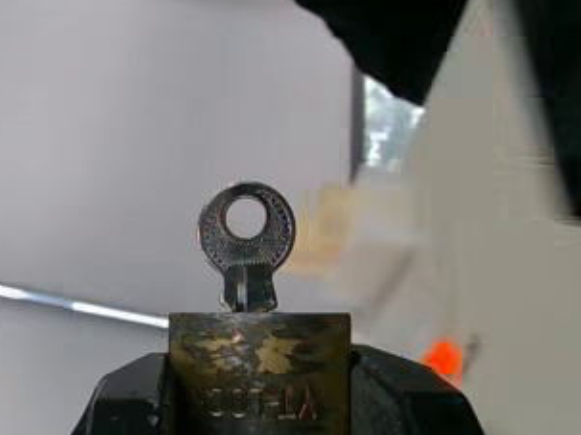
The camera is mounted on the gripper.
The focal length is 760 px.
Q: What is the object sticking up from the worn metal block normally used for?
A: It is used to lock and unlock a lock.
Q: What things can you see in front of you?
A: A key, a worn brass lock, black gripper jaws and a blurry orange object
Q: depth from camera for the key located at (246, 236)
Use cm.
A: The distance between the lens and the key located at (246, 236) is 10.7 centimetres.
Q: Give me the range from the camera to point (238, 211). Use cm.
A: The z-distance from the camera to point (238, 211) is 10.9 centimetres.
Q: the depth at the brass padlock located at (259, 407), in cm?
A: The camera's distance to the brass padlock located at (259, 407) comes out to 9.3 centimetres.
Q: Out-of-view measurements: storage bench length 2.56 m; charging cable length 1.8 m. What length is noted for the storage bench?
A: 2.56 m
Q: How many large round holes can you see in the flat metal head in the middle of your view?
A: Just one
